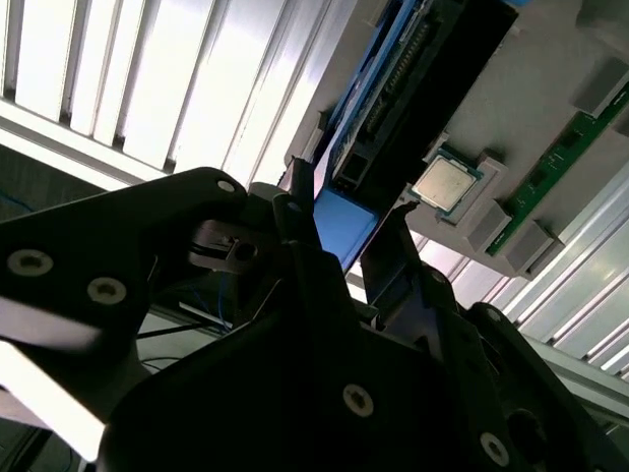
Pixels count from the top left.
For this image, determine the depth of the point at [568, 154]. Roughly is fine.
Looks like 25 centimetres.

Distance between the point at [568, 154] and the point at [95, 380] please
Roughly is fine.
I get 28 centimetres.

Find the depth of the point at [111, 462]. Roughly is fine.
Roughly 5 centimetres.

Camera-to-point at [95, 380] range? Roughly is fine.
I'd say 6 centimetres.

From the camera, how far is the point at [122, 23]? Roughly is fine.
It's about 25 centimetres away.

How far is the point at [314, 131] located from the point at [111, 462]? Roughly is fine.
The distance is about 24 centimetres.

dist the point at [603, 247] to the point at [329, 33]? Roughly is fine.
Just about 26 centimetres.

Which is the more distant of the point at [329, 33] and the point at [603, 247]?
The point at [603, 247] is deeper.

